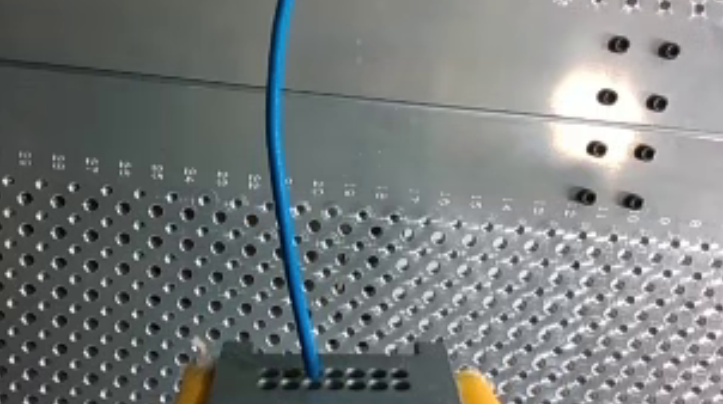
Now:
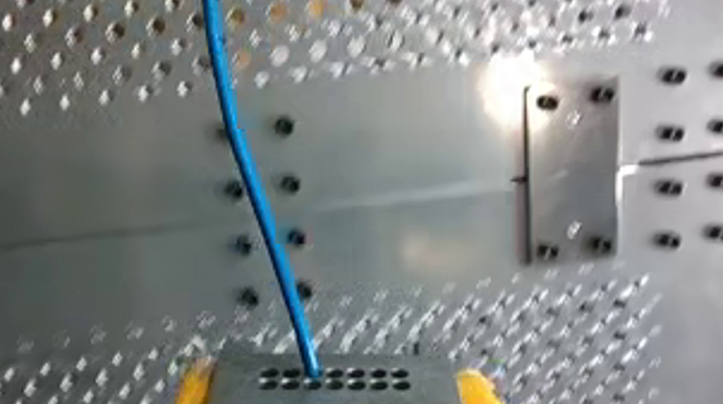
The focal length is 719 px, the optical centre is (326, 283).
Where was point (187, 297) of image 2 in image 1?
[531, 184]
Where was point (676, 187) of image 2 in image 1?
out of view
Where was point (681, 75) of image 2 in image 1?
out of view
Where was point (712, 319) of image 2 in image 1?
out of view
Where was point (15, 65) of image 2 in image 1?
out of view
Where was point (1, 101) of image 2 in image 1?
out of view
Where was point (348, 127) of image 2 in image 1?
out of view
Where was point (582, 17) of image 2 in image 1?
out of view
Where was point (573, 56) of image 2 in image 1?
out of view
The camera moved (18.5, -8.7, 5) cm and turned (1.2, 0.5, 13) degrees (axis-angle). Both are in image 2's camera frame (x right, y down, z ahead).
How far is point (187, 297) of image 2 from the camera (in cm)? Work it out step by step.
Same point in image 1: (531, 184)
Lens distortion: small
Without the rotation = (531, 184) rotated by (-1.2, -0.5, -13) degrees = (498, 157)
Shift in x = 498 - 187 = 311 px
Pixels from centre = 498 - 326 = 172 px
Depth = (focal length * move right - pixels from centre * move ahead) / shift = (719 * 18.5 - 172 * 5) / 311 = (13301.5 - 860) / 311 = 12441.5 / 311 = 40.0 cm
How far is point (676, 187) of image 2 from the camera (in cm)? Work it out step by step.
Same point in image 1: out of view, so can't triangulate
Depth by eye ≈ 40.6 cm
